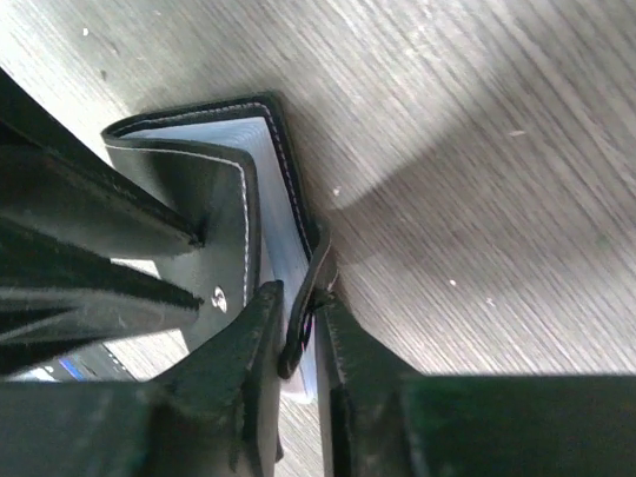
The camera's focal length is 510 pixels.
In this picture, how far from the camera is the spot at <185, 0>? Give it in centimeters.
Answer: 14.6cm, roughly.
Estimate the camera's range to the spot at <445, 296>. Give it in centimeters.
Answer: Around 15.9cm.
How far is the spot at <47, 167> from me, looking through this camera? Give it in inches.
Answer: 4.7in or so.
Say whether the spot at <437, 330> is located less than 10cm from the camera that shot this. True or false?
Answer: False.
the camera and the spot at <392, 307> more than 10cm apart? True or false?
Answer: True.
